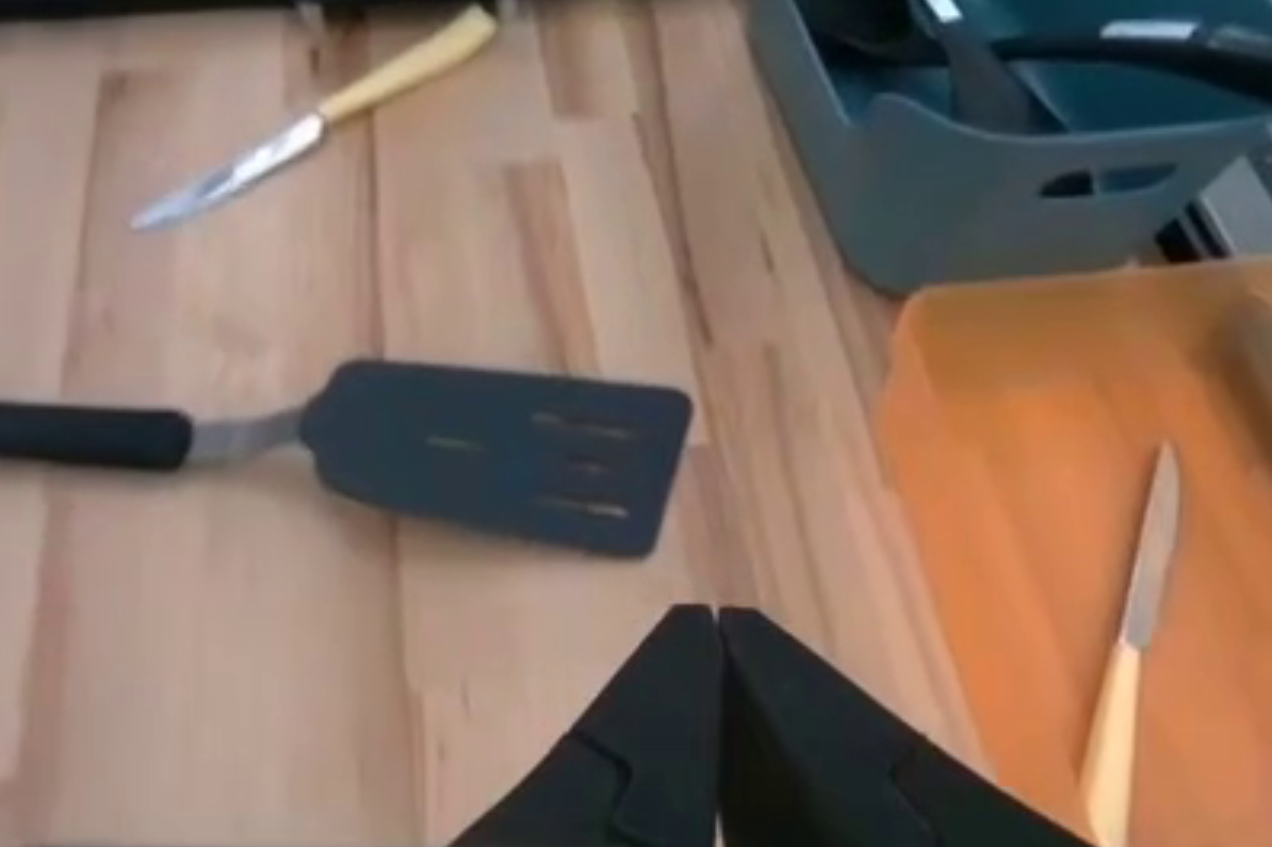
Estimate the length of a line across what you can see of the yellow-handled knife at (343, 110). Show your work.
Physical size: about 20.7 cm
Edges: (159, 225), (493, 18)
Size in the image = sqrt((493 - 159)^2 + (225 - 18)^2) = 393 px
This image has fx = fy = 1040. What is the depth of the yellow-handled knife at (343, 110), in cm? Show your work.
Distance from the camera = focal length * physical size / size in the image = 1040 * 20.7 / 393 = 54.8 cm
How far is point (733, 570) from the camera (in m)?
0.42
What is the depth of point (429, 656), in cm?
39.3
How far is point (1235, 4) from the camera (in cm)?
44.3
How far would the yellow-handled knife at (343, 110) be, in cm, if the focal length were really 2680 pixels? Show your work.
Distance from the camera = focal length * physical size / size in the image = 2680 * 20.7 / 393 = 141.2 cm
